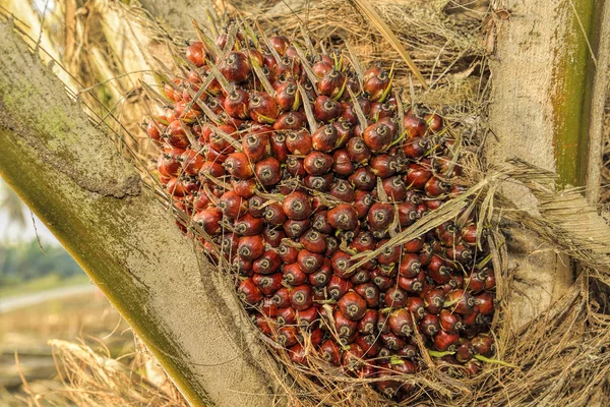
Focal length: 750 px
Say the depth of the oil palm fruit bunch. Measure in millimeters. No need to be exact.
773

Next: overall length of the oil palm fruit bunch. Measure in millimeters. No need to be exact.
450

